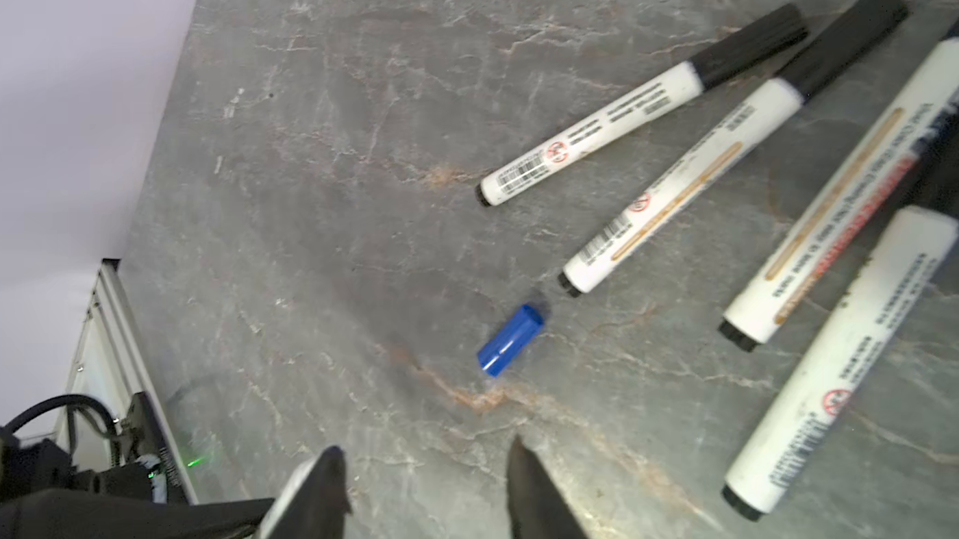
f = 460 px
To avoid the black pen cap at pixel 877,12, the gripper should sidestep left.
In the image, the sideways direction away from the blue cap at pixel 521,329 for the gripper is left.
the black pen cap at pixel 877,12 is the destination; in depth from the camera, the blue cap at pixel 521,329 goes closer
The way the blue cap at pixel 521,329 must go, vertically in the frame, to land at the black pen cap at pixel 877,12 is up.
